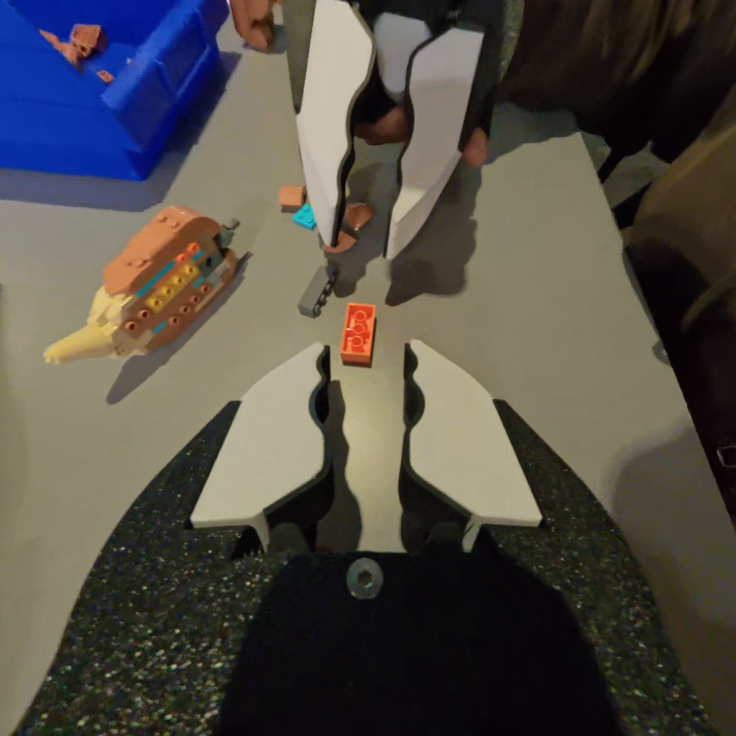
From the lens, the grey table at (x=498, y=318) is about 186 mm away.
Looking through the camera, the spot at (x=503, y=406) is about 91 mm away.
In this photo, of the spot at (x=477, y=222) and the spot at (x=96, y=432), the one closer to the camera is the spot at (x=96, y=432).
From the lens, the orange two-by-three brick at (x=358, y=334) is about 169 mm away.
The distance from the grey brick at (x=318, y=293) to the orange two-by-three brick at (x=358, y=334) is 38 mm.
